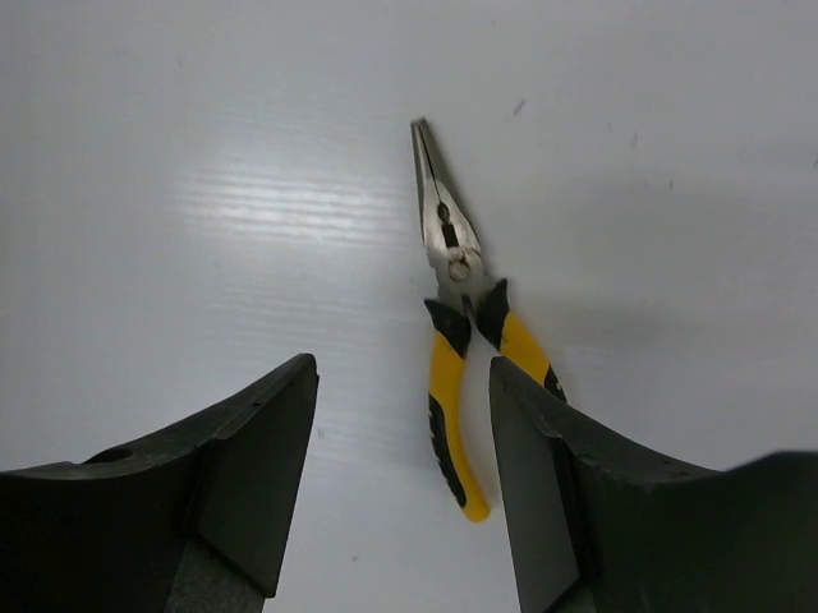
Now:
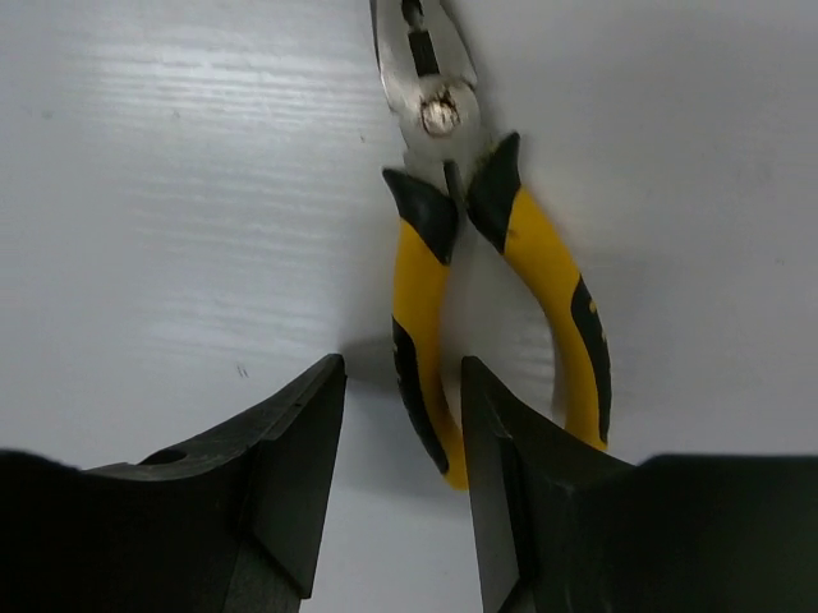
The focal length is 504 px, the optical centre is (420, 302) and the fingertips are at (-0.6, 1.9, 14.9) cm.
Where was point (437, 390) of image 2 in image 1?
[458, 442]
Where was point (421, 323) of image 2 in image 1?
[447, 395]
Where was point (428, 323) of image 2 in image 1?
[452, 396]
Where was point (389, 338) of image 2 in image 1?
[426, 409]
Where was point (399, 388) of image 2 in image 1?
[432, 444]
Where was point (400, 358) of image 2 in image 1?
[433, 421]
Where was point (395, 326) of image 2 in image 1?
[430, 398]
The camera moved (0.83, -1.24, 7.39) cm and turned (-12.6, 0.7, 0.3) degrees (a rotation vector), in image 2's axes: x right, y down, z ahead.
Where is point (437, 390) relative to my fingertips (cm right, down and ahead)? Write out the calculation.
In image 1: (458, 442)
Lens distortion: small
Corrected for the turn = (458, 442) rotated by (12.6, -0.7, -0.3) degrees = (451, 328)
Shift in y = 328 - 390 = -62 px
Pixels from centre = 328 - 302 = 26 px
Depth = (focal length × move down - pixels from centre × move ahead) / shift = (504 × (-1.24) - 26 × 7.39) / (-62) = (-624.96 - 192.14) / (-62) = -817.1 / (-62) = 13.2 cm
Right of the camera = (x - centre x) × depth / focal length = (437 - 420) × 13.2 / 504 = 0.4 cm
Down from the camera = (y - centre y) × depth / focal length = (390 - 302) × 13.2 / 504 = 2.3 cm
From the fingertips = (right, down, depth) - fingertips = (0.4, 2.3, 13.2) - (-0.6, 1.9, 14.9) = (1.0, 0.4, -1.7) cm
Between the fingers? maybe
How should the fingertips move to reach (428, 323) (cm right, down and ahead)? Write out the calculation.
In image 1: (452, 396)
Lens distortion: small
Corrected for the turn = (452, 396) rotated by (12.6, -0.7, -0.3) degrees = (446, 284)
Shift in y = 284 - 323 = -39 px
Pixels from centre = 284 - 302 = -18 px
Depth = (focal length × move down - pixels from centre × move ahead) / shift = (504 × (-1.24) - (-18) × 7.39) / (-39) = (-624.96 - (-133.02)) / (-39) = -491.94 / (-39) = 12.6 cm
Right of the camera = (x - centre x) × depth / focal length = (428 - 420) × 12.6 / 504 = 0.2 cm
Down from the camera = (y - centre y) × depth / focal length = (323 - 302) × 12.6 / 504 = 0.5 cm
From the fingertips = (right, down, depth) - fingertips = (0.2, 0.5, 12.6) - (-0.6, 1.9, 14.9) = (0.8, -1.4, -2.3) cm
Between the fingers? no
